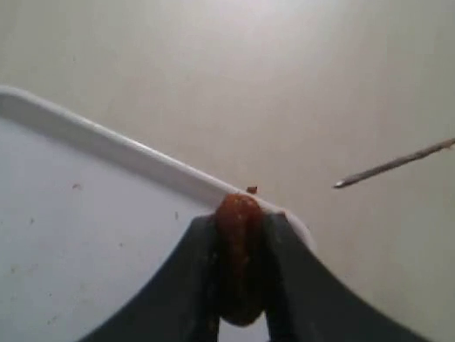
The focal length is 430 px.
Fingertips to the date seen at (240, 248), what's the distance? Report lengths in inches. Approximately 0.4in
